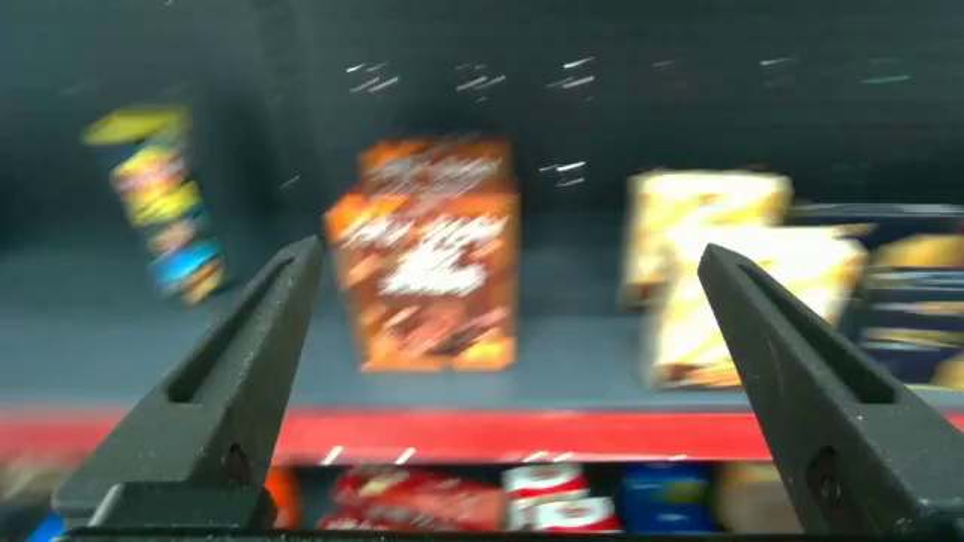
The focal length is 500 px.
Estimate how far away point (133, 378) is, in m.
0.46
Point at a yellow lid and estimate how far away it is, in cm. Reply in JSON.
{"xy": [131, 122], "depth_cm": 46.9}
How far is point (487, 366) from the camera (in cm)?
45.5
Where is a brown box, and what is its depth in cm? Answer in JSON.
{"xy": [424, 223], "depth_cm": 38.2}
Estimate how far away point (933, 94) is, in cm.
52.1
